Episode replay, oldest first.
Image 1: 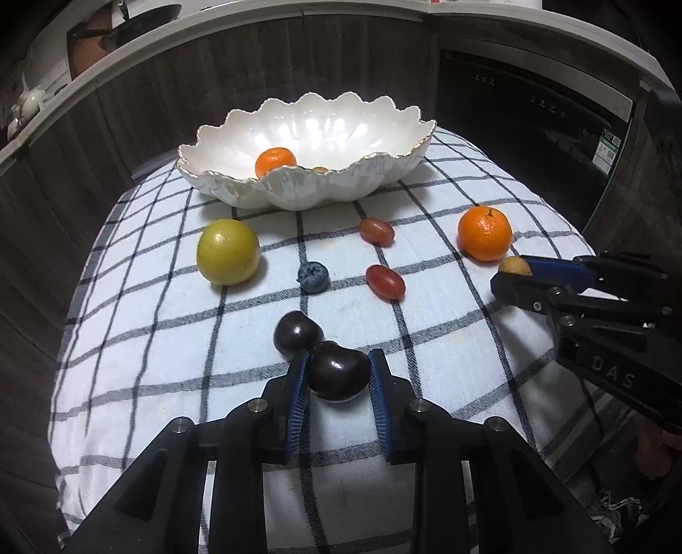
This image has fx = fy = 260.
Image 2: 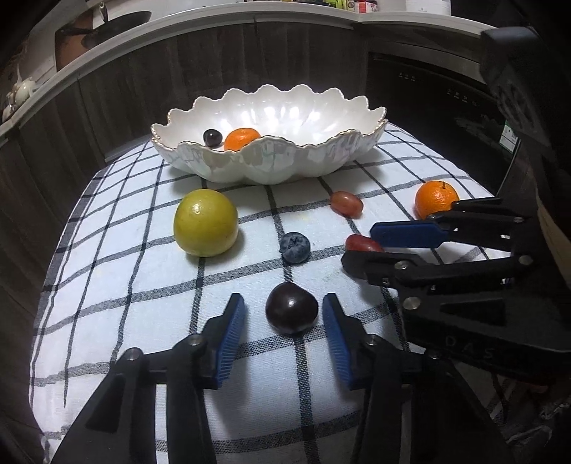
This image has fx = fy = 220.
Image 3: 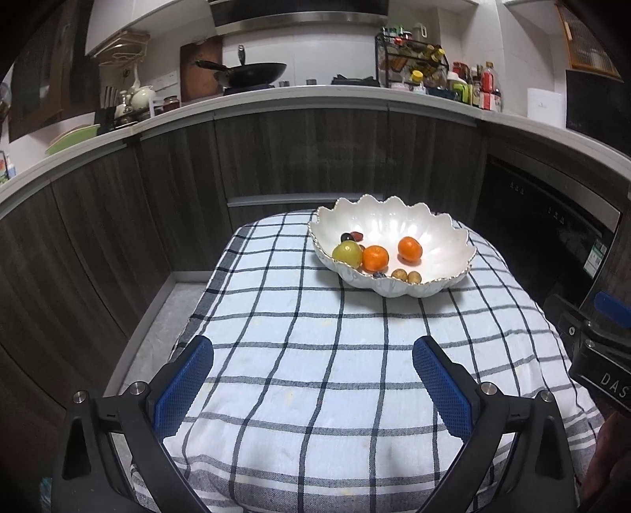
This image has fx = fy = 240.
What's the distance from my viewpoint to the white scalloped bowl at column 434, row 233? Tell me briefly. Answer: 17.1 inches.
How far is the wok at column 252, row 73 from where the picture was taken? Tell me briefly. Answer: 28.0 inches.
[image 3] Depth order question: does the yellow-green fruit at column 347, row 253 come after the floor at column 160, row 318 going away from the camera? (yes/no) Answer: no
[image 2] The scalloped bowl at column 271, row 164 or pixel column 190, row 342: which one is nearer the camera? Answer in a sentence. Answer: Pixel column 190, row 342 is closer to the camera.
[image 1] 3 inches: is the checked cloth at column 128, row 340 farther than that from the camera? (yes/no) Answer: yes
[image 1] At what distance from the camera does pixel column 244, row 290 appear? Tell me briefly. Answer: 7.2 inches, roughly.
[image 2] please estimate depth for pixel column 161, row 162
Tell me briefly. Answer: 10.8 inches.
